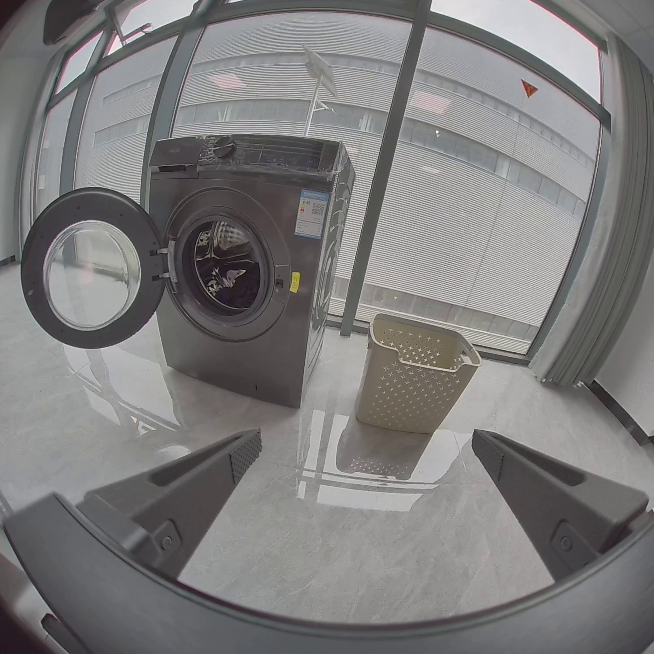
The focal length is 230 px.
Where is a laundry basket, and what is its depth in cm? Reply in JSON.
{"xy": [419, 366], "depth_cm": 65.7}
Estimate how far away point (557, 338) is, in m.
1.20
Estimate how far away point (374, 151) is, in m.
1.06
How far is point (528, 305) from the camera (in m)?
1.40
